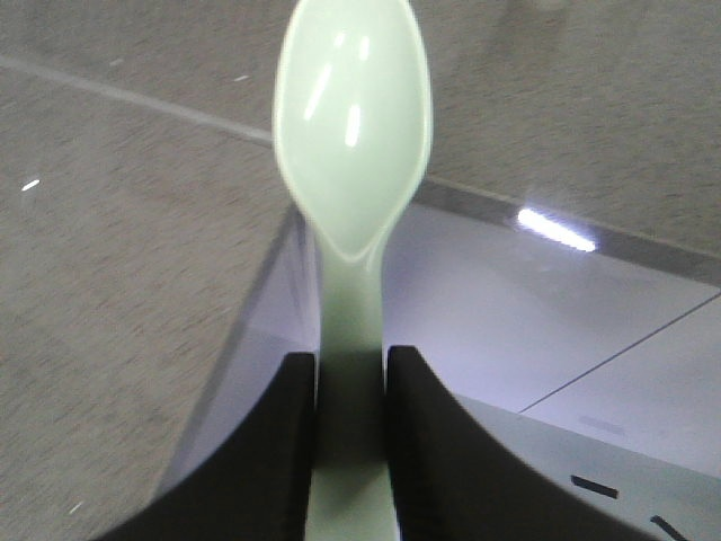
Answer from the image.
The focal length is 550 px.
### When you look at this photo, can you tell me which of the two, the spot at [532, 26] or the spot at [350, 452], is positioned farther away from the camera that took it? Use a full sentence.
Checking the spot at [532, 26] against the spot at [350, 452], the farther from the camera turns out to be the spot at [532, 26].

### From the camera's viewpoint, is the spot at [68, 178] closer in than the spot at [466, 464]?
nope

### What depth does the camera see the spot at [337, 522] at? Use a full sentence.
From the lens, the spot at [337, 522] is about 10.1 cm away.

### the depth at the spot at [407, 189]? Use a full sentence.
The spot at [407, 189] has a depth from the camera of 14.6 cm.

